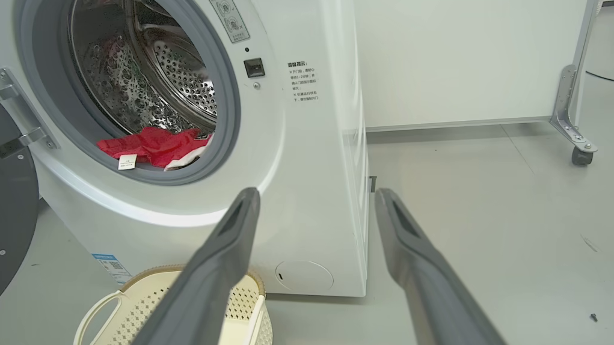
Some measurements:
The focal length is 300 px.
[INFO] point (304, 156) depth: 35.9 cm
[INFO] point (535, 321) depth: 44.5 cm
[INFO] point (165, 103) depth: 62.1 cm
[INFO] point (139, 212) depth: 49.3 cm
